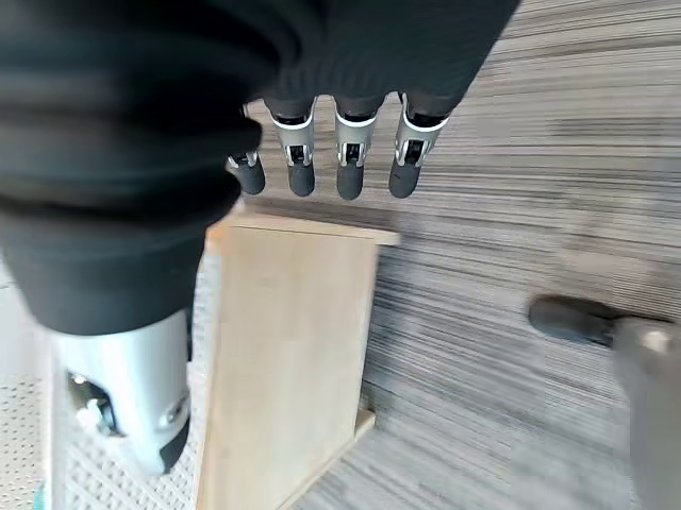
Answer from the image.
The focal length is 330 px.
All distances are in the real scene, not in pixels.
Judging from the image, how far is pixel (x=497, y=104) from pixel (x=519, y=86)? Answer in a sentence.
The real-world distance between pixel (x=497, y=104) and pixel (x=519, y=86) is approximately 35 millimetres.

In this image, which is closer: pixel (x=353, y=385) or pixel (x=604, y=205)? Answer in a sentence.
Comparing pixel (x=353, y=385) with pixel (x=604, y=205), the nearer to the camera is pixel (x=604, y=205).

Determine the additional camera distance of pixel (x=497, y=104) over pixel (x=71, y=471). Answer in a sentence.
The range offset of pixel (x=497, y=104) beyond pixel (x=71, y=471) is 294 millimetres.

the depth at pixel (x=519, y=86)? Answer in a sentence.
Pixel (x=519, y=86) is at a depth of 495 millimetres.

